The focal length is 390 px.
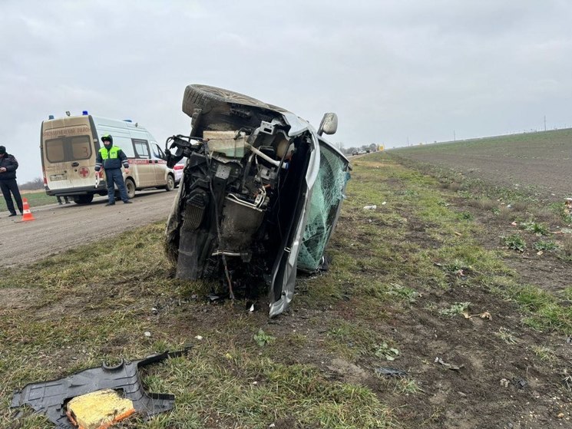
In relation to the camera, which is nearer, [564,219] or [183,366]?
[183,366]

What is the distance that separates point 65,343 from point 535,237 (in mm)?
6698

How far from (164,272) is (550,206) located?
8.95 meters

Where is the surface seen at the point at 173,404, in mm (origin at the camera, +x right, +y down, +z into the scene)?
(-600, 1019, 2075)

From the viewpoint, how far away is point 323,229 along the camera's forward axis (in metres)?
4.26

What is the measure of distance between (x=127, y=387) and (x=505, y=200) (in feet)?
34.4

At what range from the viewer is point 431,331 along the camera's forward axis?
3.24 m

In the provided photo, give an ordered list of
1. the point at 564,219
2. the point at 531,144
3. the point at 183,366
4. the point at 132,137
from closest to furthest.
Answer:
the point at 183,366 < the point at 564,219 < the point at 132,137 < the point at 531,144

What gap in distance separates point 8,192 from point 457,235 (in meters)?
10.3

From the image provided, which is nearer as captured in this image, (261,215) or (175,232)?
(261,215)

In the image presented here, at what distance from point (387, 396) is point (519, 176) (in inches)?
708

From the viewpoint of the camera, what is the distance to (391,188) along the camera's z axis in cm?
1392

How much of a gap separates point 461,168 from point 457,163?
5.49 metres

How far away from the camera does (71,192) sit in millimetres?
10576

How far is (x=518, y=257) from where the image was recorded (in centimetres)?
532

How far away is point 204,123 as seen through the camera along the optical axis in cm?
337

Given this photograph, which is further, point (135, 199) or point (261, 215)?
point (135, 199)

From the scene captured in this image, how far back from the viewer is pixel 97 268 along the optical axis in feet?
14.2

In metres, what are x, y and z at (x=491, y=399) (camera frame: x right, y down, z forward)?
(1.27, 1.14, 2.39)

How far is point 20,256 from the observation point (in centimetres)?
497

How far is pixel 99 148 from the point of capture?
10153 millimetres

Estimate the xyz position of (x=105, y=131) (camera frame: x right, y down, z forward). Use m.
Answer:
(-4.91, -2.26, 10.55)

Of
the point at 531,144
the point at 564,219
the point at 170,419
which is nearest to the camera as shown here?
the point at 170,419
